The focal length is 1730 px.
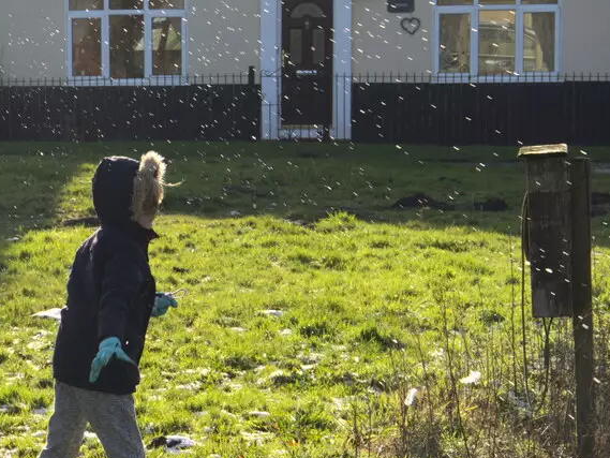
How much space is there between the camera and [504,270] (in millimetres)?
14677

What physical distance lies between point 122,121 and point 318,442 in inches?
852

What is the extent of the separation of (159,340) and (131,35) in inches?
800

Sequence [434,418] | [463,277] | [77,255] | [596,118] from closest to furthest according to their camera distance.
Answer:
[77,255] → [434,418] → [463,277] → [596,118]

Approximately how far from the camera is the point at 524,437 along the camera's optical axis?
8.03 meters

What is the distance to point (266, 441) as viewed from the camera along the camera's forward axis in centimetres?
918

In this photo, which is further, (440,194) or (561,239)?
(440,194)

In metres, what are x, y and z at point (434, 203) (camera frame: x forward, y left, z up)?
(19.34, -1.41, 0.28)

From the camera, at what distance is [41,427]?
940cm

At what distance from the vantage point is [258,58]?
31165mm

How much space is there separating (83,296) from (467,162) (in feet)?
60.6

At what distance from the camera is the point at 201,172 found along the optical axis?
22496 millimetres

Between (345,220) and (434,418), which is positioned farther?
(345,220)

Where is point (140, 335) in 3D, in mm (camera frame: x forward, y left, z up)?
(6702, 636, -412)

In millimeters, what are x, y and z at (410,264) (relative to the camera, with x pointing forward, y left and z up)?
(15045, -892, -307)

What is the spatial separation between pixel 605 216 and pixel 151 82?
48.7 ft

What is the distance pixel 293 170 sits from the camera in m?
22.9

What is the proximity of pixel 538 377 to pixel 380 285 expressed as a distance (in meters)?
5.19

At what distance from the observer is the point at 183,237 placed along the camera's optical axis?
1661cm

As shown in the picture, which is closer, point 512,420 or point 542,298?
point 542,298

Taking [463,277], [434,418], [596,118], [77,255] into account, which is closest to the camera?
[77,255]

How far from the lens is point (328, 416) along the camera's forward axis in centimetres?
969

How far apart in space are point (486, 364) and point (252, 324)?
11.4 feet
